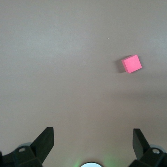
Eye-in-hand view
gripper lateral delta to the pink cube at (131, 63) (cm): right by 13.4
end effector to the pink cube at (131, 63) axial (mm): 413
